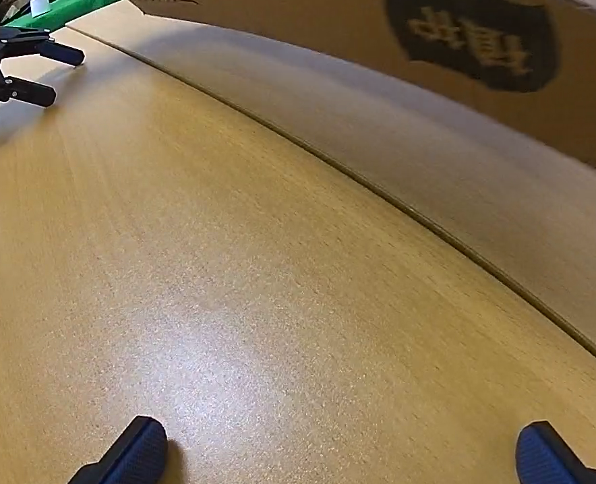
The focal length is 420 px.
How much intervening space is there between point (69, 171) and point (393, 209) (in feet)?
0.61

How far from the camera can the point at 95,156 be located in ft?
0.75

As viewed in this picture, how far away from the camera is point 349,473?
0.327 ft

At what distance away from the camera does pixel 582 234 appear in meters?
0.16

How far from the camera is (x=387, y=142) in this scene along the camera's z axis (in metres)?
0.21

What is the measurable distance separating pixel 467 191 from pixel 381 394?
0.349 feet

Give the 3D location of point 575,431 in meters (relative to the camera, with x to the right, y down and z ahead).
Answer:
(0.086, 0.057, 0.098)

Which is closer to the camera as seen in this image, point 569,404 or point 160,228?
point 569,404

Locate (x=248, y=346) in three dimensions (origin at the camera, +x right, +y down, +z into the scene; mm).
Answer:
(-16, 34, 131)

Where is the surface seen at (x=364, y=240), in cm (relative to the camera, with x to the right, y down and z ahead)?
(2.6, -0.1, 16.0)

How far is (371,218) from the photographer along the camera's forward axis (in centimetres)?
16.8

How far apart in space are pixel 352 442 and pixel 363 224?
0.09 m

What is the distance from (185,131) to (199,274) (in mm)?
114

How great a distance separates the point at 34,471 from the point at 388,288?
0.461ft

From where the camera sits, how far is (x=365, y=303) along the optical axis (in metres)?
0.14

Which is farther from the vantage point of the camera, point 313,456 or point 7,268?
point 7,268

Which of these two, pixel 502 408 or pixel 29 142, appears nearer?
pixel 502 408

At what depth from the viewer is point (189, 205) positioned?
0.18m

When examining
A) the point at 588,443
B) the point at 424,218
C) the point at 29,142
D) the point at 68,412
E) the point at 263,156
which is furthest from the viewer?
the point at 29,142

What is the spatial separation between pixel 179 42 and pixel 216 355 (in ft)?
1.13

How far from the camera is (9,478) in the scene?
100 mm

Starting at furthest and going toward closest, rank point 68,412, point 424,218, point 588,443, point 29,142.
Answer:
point 29,142 → point 424,218 → point 68,412 → point 588,443

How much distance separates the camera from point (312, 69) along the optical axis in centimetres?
27.9
